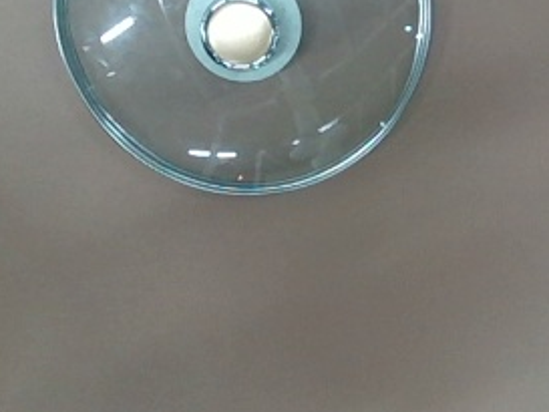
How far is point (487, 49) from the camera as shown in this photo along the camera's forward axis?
506mm

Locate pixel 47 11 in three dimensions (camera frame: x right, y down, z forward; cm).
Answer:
(-14.3, -12.4, 50.4)

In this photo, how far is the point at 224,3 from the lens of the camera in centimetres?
44.8

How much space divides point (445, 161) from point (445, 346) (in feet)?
0.494

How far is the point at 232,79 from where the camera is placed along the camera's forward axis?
1.570 ft

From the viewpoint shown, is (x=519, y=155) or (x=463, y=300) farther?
(x=463, y=300)

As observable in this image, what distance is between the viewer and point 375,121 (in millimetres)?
526

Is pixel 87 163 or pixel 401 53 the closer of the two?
pixel 401 53

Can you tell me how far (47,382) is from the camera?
0.611m

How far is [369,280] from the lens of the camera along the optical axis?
574 mm

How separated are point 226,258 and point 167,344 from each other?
8.4 cm

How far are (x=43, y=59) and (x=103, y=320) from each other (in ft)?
0.639

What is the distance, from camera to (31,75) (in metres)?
0.521

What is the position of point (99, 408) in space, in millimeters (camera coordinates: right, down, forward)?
(-132, 154, 620)

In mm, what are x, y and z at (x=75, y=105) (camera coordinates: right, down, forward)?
(-130, -67, 528)

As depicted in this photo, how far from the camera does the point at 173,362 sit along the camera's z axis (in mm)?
603

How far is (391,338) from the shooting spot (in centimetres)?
59.2

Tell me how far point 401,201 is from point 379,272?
57 millimetres

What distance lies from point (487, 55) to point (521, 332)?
0.220 metres

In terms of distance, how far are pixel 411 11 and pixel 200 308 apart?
26.2cm

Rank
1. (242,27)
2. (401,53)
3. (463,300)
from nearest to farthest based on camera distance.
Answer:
(242,27)
(401,53)
(463,300)

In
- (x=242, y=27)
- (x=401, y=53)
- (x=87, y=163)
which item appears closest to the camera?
(x=242, y=27)

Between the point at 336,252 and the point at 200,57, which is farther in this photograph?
the point at 336,252
